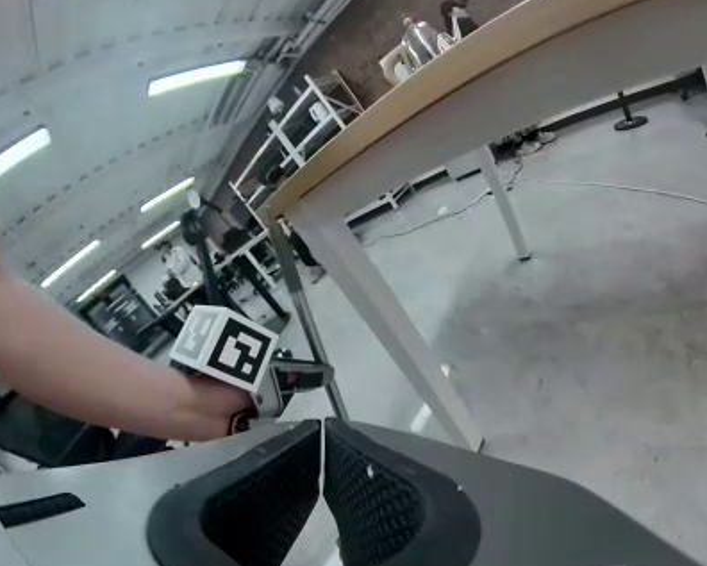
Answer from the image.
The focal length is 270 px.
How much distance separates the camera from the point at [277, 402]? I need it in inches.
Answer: 9.8 inches.
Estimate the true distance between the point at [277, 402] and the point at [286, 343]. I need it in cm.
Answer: 159.8 centimetres.
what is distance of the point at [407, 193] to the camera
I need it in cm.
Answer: 342.6 centimetres.
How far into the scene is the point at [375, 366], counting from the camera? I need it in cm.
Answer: 107.0 centimetres.
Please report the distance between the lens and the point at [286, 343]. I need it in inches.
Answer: 69.8 inches.
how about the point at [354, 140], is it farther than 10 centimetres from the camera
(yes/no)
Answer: Yes.
